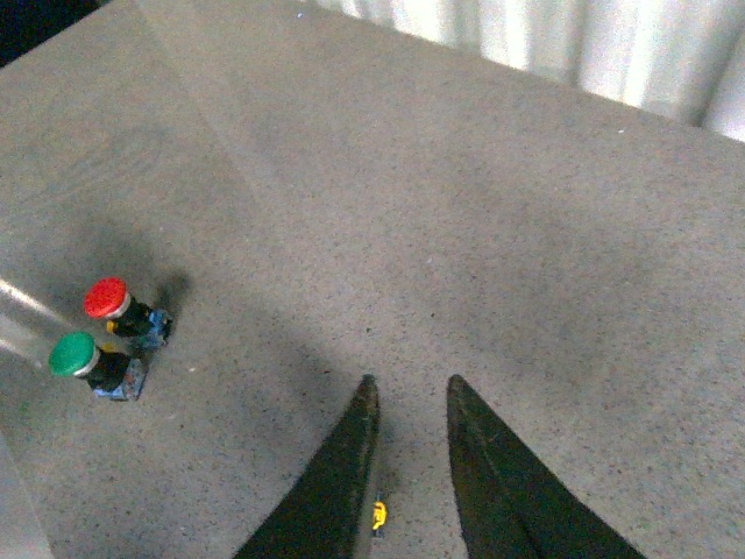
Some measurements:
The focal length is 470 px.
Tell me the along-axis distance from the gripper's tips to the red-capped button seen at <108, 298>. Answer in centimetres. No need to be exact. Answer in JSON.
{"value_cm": 25}
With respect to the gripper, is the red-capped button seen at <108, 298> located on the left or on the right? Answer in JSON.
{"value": "left"}
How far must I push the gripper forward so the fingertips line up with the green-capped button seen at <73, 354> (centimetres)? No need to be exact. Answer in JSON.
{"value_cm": 20}
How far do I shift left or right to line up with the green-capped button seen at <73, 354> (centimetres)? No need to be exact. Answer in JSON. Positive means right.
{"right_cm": -24}
